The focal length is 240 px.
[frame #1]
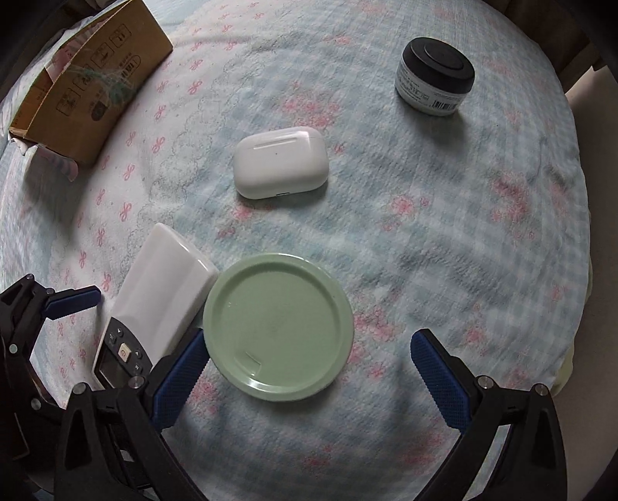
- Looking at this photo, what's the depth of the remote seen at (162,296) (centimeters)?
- About 12.7 cm.
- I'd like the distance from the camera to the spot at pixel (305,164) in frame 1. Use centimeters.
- About 12.8 cm.
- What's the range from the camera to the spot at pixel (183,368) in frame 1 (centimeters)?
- About 8.1 cm.
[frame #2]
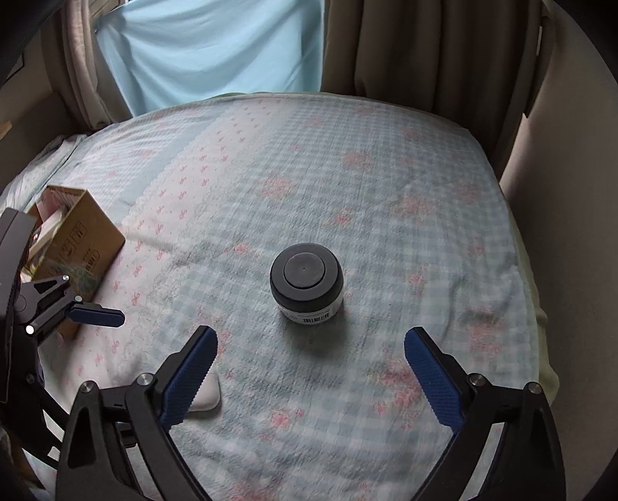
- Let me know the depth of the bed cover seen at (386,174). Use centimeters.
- About 28.4 cm.
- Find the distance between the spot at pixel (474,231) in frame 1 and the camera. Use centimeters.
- About 13.6 cm.
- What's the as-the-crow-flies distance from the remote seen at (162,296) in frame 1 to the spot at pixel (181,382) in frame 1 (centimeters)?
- About 6.9 cm.
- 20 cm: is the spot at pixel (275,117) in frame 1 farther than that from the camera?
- Nope.
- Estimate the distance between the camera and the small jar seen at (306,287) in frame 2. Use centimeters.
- About 15.5 cm.
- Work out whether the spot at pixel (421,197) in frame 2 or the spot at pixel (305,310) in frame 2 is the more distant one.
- The spot at pixel (421,197) in frame 2.
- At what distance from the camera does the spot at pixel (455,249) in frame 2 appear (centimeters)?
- About 21.7 cm.
